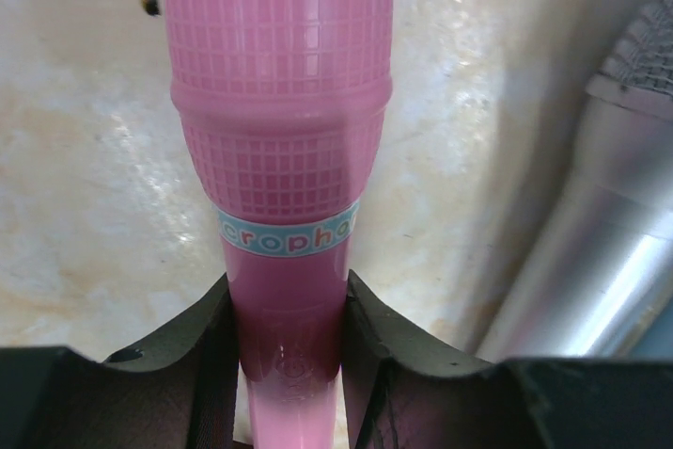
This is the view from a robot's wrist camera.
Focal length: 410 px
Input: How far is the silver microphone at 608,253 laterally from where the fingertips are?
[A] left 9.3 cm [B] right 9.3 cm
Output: [B]
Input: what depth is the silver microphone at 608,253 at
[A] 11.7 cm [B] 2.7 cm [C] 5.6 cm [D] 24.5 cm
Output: [A]
